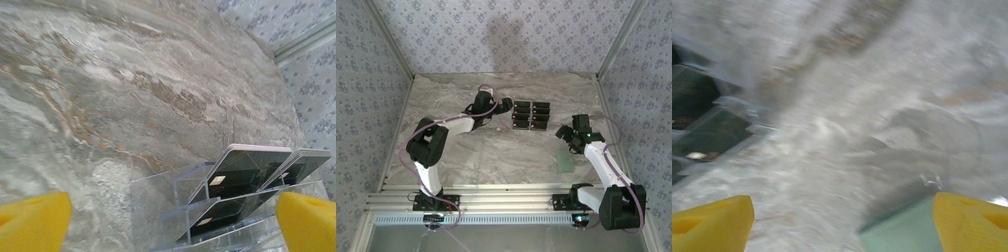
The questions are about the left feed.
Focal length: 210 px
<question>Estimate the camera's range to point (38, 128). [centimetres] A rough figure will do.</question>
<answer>approx. 16cm</answer>
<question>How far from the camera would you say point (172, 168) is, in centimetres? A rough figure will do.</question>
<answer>approx. 23cm</answer>
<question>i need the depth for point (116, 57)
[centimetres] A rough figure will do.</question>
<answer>approx. 24cm</answer>
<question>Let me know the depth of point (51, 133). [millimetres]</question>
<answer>approx. 168mm</answer>
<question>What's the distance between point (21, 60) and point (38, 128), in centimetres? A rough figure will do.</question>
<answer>approx. 6cm</answer>
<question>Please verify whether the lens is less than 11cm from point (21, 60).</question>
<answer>nope</answer>
